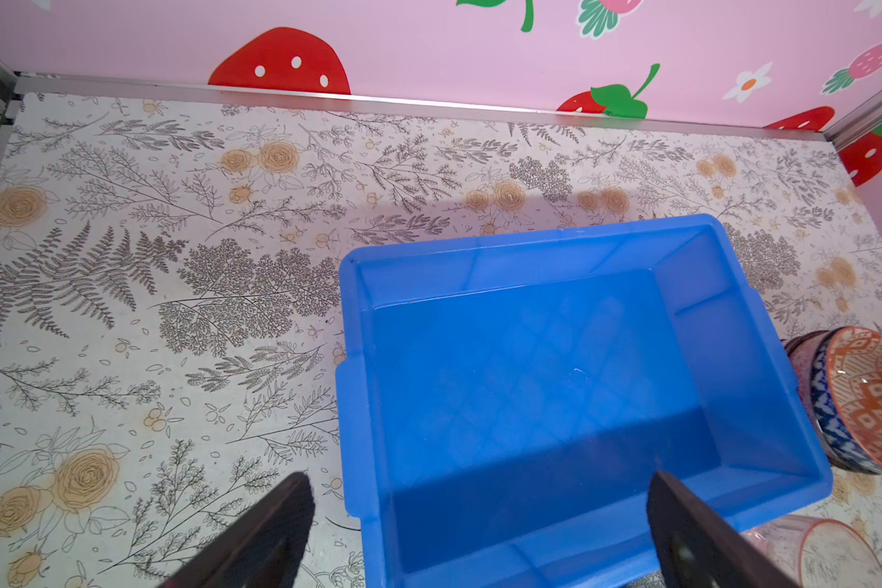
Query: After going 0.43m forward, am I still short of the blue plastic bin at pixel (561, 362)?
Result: no
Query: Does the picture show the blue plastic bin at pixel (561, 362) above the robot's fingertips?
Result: yes
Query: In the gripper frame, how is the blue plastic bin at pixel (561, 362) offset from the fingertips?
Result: right by 8.5cm, down by 13.6cm, forward by 23.2cm
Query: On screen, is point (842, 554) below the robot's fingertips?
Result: yes
